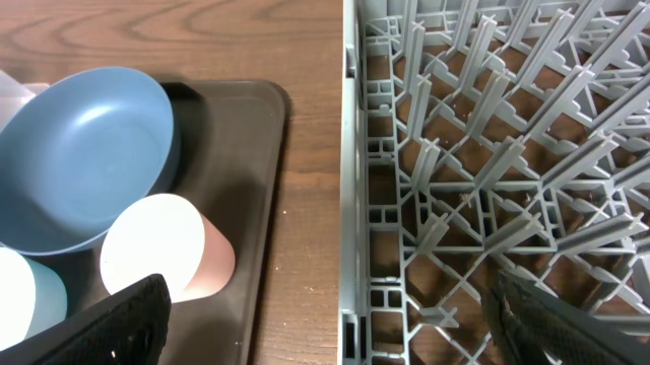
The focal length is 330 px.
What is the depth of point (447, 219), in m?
0.27
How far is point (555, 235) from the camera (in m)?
0.26
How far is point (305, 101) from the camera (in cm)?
36.0
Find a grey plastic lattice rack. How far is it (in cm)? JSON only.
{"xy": [493, 173], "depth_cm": 25.1}
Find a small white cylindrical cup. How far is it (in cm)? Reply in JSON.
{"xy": [164, 241], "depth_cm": 22.4}
